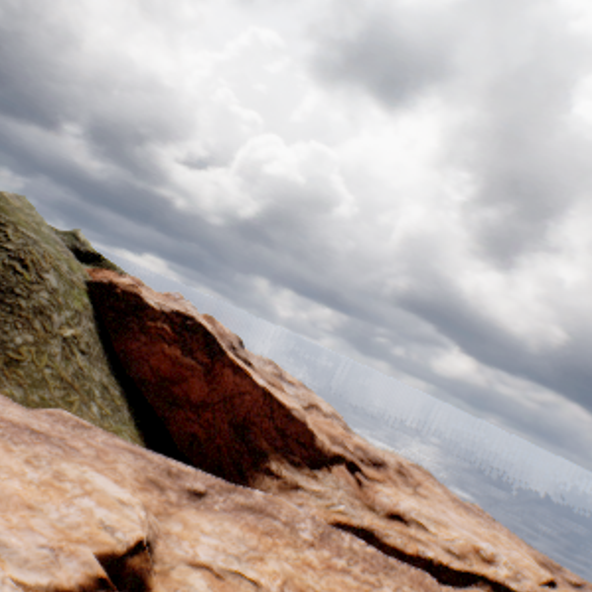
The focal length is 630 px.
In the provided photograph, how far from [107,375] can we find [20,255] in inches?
415

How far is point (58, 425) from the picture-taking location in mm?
33388

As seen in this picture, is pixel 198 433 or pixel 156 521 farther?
pixel 198 433

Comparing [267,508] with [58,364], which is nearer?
[267,508]

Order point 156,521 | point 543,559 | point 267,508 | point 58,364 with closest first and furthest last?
point 156,521, point 267,508, point 58,364, point 543,559

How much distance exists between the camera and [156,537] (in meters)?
29.8

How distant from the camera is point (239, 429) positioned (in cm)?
5086

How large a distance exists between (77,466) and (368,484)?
112 ft

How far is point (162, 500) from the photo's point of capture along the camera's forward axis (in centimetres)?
3330

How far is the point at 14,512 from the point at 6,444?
4809 millimetres

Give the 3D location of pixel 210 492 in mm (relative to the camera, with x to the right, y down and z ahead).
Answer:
(-4848, 10292, 36335)

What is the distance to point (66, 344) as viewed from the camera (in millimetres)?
42690

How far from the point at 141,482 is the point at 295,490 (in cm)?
1938

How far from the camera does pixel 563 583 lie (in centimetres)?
6966

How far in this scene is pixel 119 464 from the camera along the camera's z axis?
3270 cm

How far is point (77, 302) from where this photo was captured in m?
47.2

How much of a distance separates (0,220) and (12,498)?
1042 inches

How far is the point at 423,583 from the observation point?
37.5m

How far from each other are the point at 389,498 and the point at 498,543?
12.3m

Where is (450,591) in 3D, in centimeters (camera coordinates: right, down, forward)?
(865, 1648, 4092)

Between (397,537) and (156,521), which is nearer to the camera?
(156,521)

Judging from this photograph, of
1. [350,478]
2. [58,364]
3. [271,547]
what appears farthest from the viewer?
[350,478]

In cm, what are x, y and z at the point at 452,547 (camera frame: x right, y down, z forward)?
(1137, 1812, 5239)
